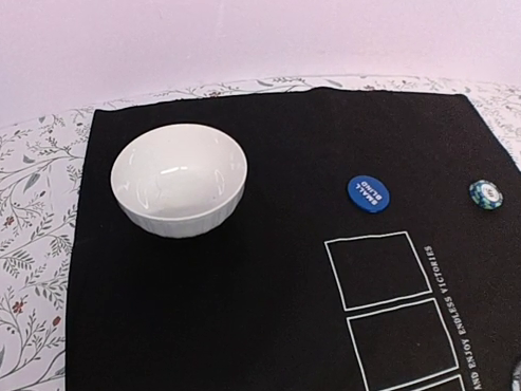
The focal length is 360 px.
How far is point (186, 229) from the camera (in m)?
0.292
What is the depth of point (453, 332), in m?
0.272
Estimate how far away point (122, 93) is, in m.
0.472
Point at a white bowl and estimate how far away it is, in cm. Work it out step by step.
Position in the image: (179, 175)
Endpoints: (111, 180), (244, 180)
Size in pixels = 244 − 111 = 133 px
Physical size ≈ 11.7 cm
Depth = focal length × physical size ÷ size in pixels = 360 × 11.7 ÷ 133 = 31.7 cm
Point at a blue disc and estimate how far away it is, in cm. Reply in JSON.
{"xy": [369, 193], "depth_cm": 35.8}
